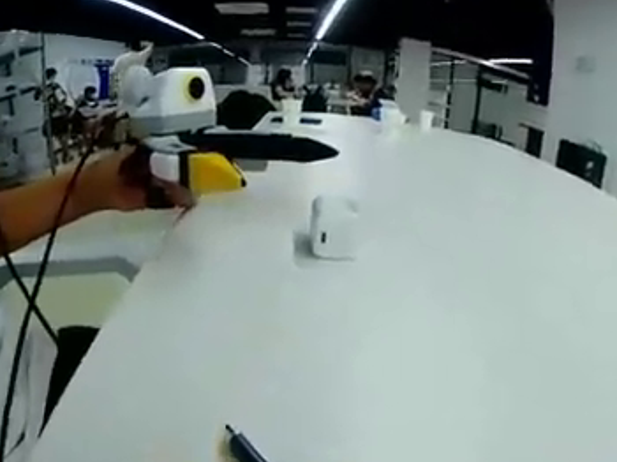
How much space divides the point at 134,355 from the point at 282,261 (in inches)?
5.27

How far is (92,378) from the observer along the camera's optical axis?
5.83 inches

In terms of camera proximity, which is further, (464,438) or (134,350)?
(134,350)

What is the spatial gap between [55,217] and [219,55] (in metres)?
6.640

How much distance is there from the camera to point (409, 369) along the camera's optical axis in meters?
0.174

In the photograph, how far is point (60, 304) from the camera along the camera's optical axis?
384 mm

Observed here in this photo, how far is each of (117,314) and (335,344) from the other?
0.131m

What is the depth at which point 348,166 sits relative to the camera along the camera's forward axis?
0.618 meters

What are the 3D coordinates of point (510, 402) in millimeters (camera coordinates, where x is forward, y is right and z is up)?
(153, 104, -79)

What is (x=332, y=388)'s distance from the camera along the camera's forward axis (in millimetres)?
158

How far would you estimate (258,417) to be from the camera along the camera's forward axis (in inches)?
5.49

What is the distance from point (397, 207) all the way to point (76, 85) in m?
5.752

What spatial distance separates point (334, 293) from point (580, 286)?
252mm

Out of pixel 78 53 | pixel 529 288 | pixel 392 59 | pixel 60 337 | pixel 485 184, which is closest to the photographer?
pixel 529 288

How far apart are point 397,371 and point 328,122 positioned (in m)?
1.298

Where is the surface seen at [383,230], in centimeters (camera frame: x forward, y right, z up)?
(35.2, 7.1, 0.2)

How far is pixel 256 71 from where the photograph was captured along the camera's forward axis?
6225mm

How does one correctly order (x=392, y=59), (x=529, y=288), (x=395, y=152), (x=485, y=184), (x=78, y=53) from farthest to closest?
(x=392, y=59) > (x=78, y=53) > (x=395, y=152) > (x=485, y=184) > (x=529, y=288)

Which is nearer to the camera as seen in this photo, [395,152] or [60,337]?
[60,337]

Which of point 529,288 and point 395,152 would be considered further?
point 395,152

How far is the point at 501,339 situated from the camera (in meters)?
0.203

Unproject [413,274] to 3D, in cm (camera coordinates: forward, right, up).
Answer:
(27.2, 7.9, -3.0)

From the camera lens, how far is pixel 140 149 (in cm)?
31.5
